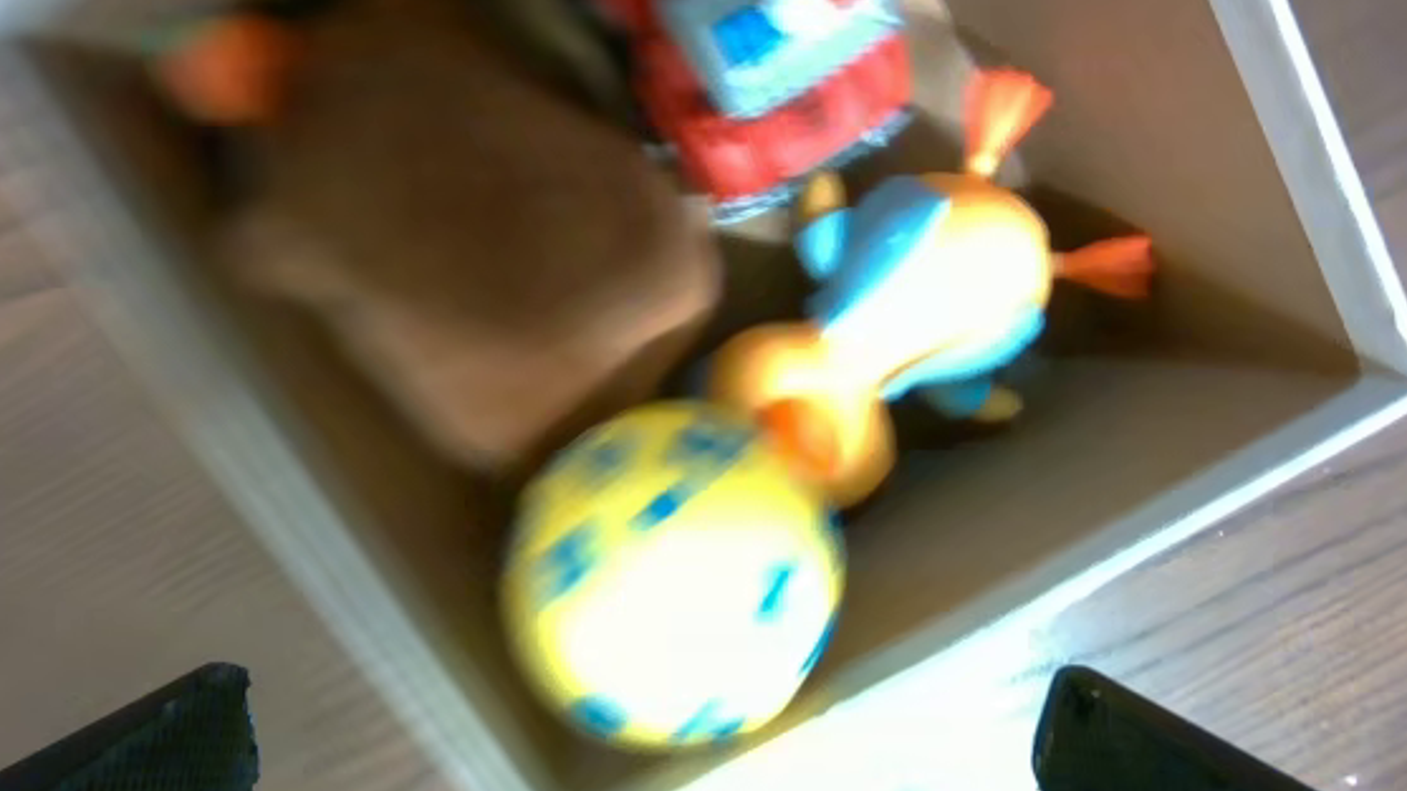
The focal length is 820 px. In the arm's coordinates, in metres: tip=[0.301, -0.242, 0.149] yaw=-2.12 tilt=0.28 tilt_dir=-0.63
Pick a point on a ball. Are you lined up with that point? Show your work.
Ball: pixel (673, 579)
Spot straight below the gripper: (620, 551)
Offset right in the picture ≈ 0.010 m
Offset up in the picture ≈ -0.005 m
Picture right, in the arm's axes = (cos(yaw), sin(yaw)) = (cos(-2.12), sin(-2.12)) = (-0.522, -0.853)
Picture up, in the arm's axes = (-sin(yaw), cos(yaw)) = (0.853, -0.522)
Move = offset right × picture right + offset up × picture up = 0.010 × (-0.522, -0.853) + (-0.005) × (0.853, -0.522) = (-0.009, -0.006) m
Goal = tip + move = (0.301, -0.242) + (-0.009, -0.006) = (0.292, -0.248) m
Length of the move = √((-0.009)² + (-0.006)²) = 0.011 m
Lined up (within 0.02 m)? 0.011 < 0.02, so yes
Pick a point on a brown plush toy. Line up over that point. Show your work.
Brown plush toy: pixel (471, 226)
Spot straight below the gripper: (620, 551)
Offset right in the picture ≈ -0.030 m
Offset up in the picture ≈ 0.059 m
Picture right, in the arm's axes = (cos(yaw), sin(yaw)) = (cos(-2.12), sin(-2.12)) = (-0.522, -0.853)
Picture up, in the arm's axes = (-sin(yaw), cos(yaw)) = (0.853, -0.522)
Move = offset right × picture right + offset up × picture up = -0.030 × (-0.522, -0.853) + 0.059 × (0.853, -0.522) = (0.066, -0.005) m
Goal = tip + move = (0.301, -0.242) + (0.066, -0.005) = (0.367, -0.247) m
Length of the move = √(0.066² + (-0.005)²) = 0.066 m
Lined up before the move (within 0.02 m)? 0.066 ≥ 0.02, so no
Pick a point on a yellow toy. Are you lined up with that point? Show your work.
Yellow toy: pixel (933, 264)
Spot straight below the gripper: (620, 551)
Offset right in the picture ≈ 0.072 m
Offset up in the picture ≈ 0.053 m
Picture right, in the arm's axes = (cos(yaw), sin(yaw)) = (cos(-2.12), sin(-2.12)) = (-0.522, -0.853)
Picture up, in the arm's axes = (-sin(yaw), cos(yaw)) = (0.853, -0.522)
Move = offset right × picture right + offset up × picture up = 0.072 × (-0.522, -0.853) + 0.053 × (0.853, -0.522) = (0.008, -0.089) m
Goal = tip + move = (0.301, -0.242) + (0.008, -0.089) = (0.309, -0.331) m
Length of the move = √(0.008² + (-0.089)²) = 0.089 m
Lined up (within 0.02 m)? 0.089 ≥ 0.02, so no
